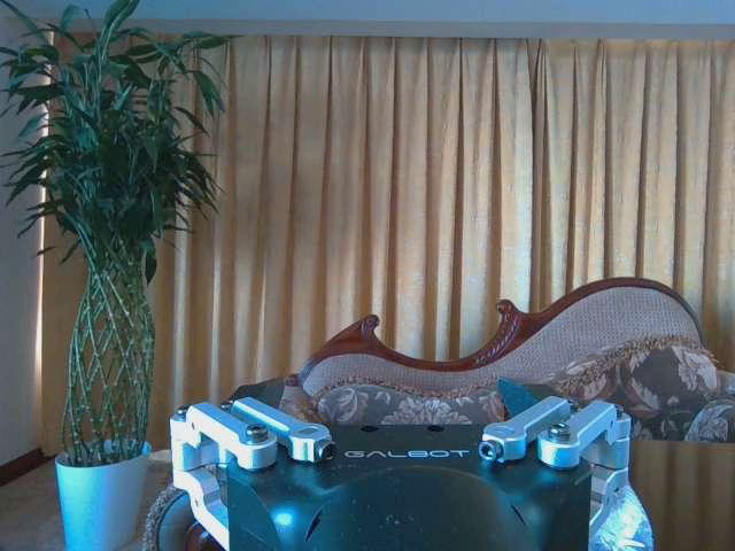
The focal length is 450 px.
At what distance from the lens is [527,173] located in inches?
93.21

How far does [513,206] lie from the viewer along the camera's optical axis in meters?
2.38

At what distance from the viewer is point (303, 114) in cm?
243.4

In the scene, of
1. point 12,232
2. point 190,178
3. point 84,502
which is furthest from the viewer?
point 12,232

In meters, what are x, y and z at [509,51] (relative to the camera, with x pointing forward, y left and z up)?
(2.394, -0.741, 1.225)

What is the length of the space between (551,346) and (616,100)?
4.919ft

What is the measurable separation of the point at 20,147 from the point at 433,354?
92.49 inches

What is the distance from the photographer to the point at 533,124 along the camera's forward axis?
2.40 meters

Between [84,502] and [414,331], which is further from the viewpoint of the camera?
[414,331]

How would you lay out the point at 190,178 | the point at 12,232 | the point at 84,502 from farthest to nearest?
the point at 12,232
the point at 190,178
the point at 84,502

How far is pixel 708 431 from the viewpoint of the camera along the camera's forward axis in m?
1.36

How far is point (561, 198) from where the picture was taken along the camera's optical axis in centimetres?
241.5

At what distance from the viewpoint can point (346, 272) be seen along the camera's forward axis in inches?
95.53

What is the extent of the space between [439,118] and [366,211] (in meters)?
0.63

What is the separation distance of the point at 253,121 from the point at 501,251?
1.51 meters

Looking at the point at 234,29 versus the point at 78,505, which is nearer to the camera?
the point at 78,505

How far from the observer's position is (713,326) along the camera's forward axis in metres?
2.38

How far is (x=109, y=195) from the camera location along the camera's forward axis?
166.7 cm

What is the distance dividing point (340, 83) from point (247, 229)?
36.72 inches

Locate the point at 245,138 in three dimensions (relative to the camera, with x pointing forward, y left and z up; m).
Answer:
(2.440, 0.675, 0.772)

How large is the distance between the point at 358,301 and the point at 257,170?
893 millimetres

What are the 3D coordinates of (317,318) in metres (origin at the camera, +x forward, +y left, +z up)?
(2.446, 0.283, -0.203)

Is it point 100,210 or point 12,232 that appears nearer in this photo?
point 100,210
